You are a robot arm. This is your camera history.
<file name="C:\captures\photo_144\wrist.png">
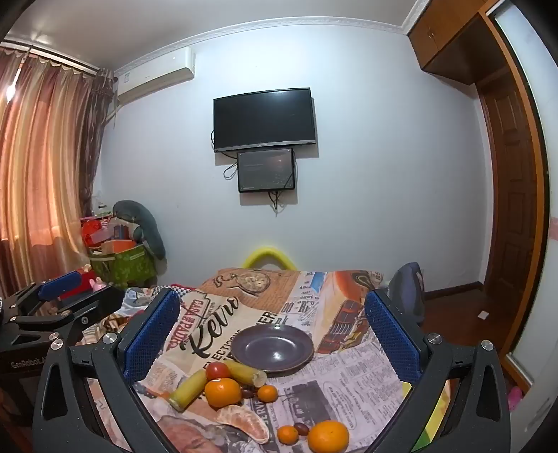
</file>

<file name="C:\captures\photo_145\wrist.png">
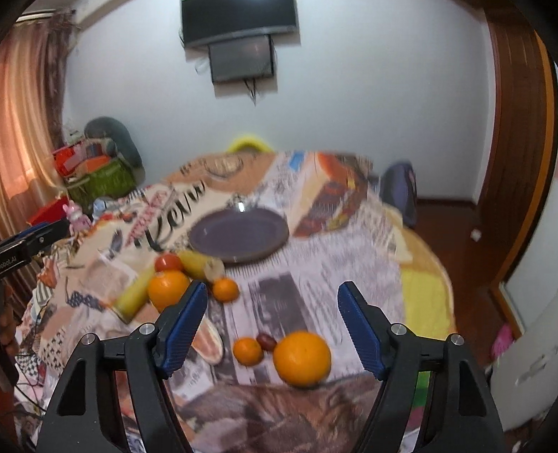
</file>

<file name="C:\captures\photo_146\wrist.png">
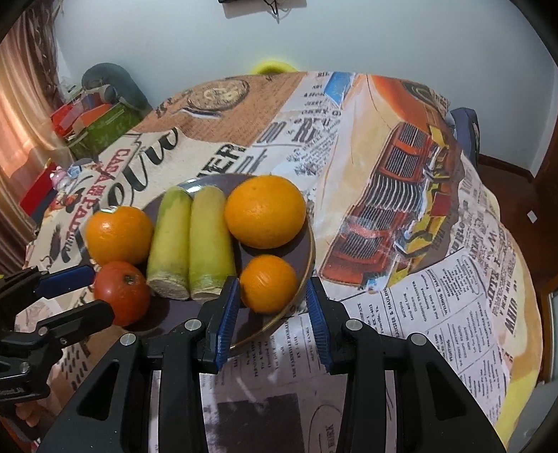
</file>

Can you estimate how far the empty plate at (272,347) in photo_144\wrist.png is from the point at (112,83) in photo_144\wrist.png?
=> The estimated distance from the empty plate at (272,347) in photo_144\wrist.png to the point at (112,83) in photo_144\wrist.png is 9 ft.
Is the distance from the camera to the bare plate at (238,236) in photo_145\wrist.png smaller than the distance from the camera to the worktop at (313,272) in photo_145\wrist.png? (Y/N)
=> N
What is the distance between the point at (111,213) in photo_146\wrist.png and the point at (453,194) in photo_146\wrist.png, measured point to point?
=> The distance of the point at (111,213) in photo_146\wrist.png from the point at (453,194) in photo_146\wrist.png is about 1 ft.
